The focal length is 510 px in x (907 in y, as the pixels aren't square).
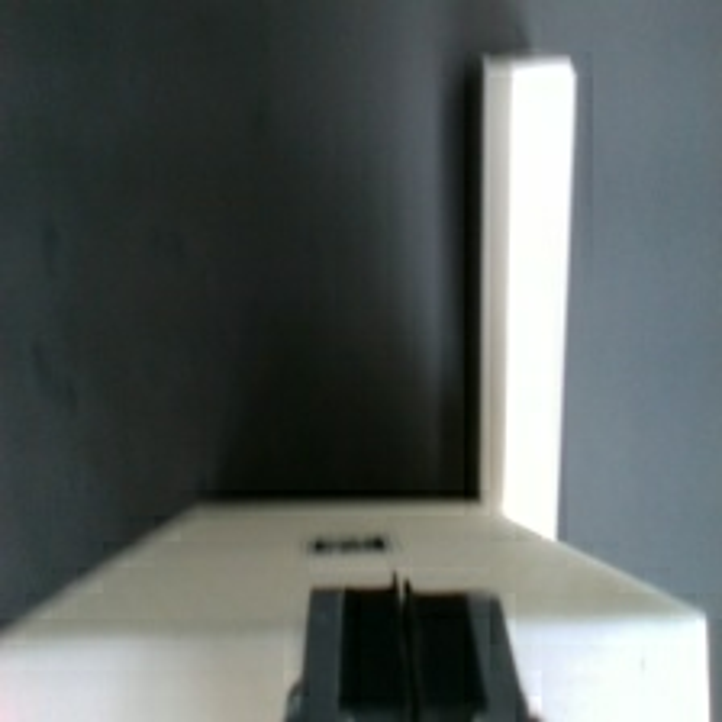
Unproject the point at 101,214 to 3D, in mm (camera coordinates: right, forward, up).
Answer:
(-99, 192, 30)

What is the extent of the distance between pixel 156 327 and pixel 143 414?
2.2 cm

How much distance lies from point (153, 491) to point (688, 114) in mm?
237

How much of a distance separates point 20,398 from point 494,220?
0.622 feet

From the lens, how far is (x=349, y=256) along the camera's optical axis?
0.204m

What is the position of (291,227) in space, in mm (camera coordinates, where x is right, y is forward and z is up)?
(-29, 200, 28)

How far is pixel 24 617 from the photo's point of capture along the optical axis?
0.220 m

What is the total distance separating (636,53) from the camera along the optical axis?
0.658 ft

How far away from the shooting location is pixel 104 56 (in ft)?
0.596

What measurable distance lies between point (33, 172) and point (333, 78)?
0.365ft

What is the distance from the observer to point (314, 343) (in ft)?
0.688

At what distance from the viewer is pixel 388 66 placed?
0.630 feet

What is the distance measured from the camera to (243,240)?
0.199 m

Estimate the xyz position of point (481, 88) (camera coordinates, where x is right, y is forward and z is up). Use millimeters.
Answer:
(45, 197, 58)

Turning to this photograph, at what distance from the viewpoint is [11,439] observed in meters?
0.205

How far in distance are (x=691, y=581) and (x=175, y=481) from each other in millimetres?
247

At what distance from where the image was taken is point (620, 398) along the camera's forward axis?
0.229 metres

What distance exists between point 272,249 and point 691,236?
0.177 metres
